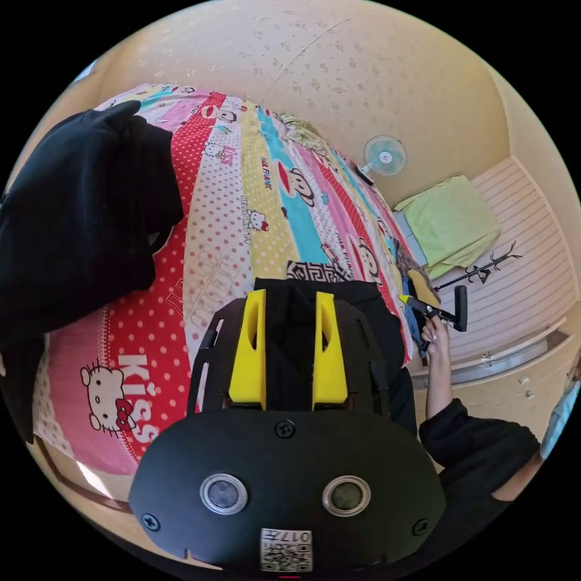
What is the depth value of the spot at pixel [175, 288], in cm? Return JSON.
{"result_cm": 21.7}
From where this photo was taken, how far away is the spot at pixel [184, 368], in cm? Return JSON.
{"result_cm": 18.5}
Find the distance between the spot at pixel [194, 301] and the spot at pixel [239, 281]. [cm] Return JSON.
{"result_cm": 8.4}
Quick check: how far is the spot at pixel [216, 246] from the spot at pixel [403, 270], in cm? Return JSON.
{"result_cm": 90.9}
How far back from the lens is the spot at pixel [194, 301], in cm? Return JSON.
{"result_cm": 22.8}
